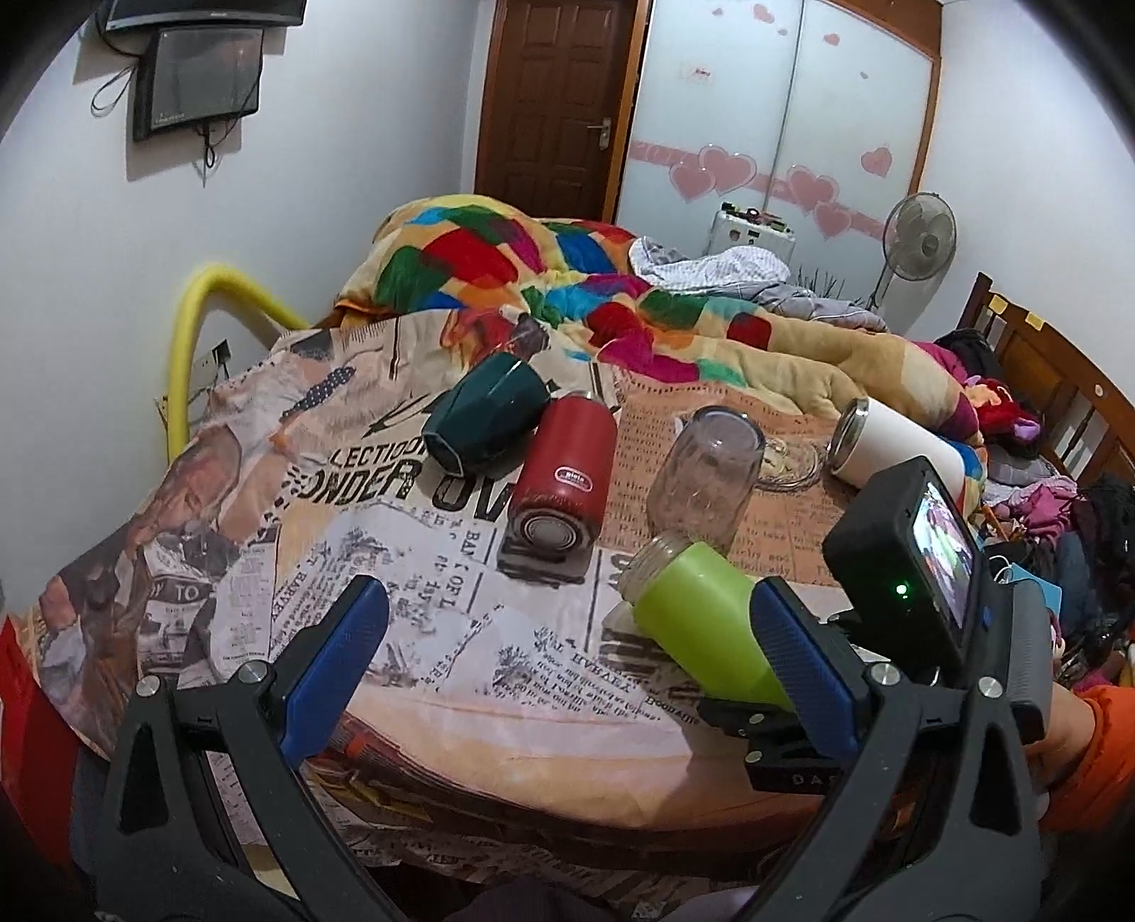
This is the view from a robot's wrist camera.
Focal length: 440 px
width of the dark green cup more than 3 centimeters?
Answer:
Yes
Looking at the gripper camera image, is the red flask narrower than 9 centimeters?
Answer:
Yes
